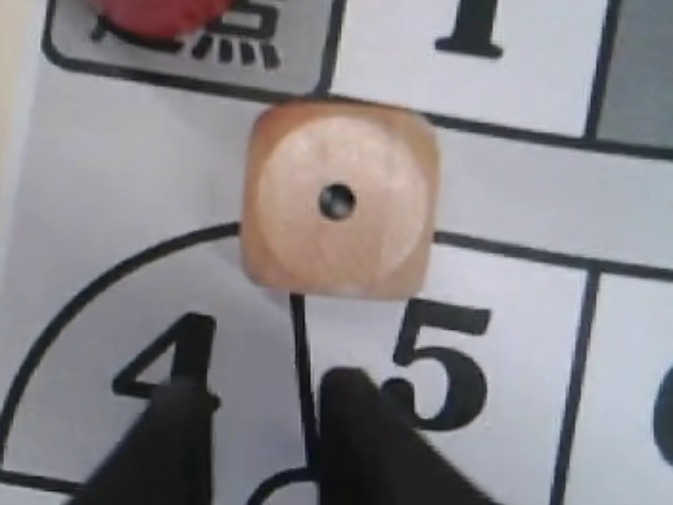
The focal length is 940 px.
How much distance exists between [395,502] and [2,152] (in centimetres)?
11.5

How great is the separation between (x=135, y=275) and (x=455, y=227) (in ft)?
0.194

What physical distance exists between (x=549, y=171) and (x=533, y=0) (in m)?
0.030

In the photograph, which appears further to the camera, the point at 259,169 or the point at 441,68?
the point at 441,68

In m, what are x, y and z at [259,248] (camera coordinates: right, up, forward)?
(-0.012, 0.001, 0.145)

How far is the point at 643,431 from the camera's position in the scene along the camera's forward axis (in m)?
0.178

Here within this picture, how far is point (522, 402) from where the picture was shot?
0.177 meters

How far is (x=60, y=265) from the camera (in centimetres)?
17.1

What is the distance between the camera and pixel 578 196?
17.5 centimetres

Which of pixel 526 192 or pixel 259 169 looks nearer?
pixel 259 169

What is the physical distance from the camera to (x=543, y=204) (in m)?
0.175

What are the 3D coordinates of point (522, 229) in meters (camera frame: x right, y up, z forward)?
(0.033, 0.004, 0.175)

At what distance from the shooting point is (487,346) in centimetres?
17.6

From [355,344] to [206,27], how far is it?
2.52 inches

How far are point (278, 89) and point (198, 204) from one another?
0.084 feet

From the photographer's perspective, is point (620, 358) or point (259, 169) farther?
point (620, 358)

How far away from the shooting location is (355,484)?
0.297ft

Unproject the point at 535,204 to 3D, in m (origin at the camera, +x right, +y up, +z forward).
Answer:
(0.035, 0.009, 0.175)

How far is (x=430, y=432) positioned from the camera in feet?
0.578

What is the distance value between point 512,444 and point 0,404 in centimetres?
9.4

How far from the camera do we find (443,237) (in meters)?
0.175
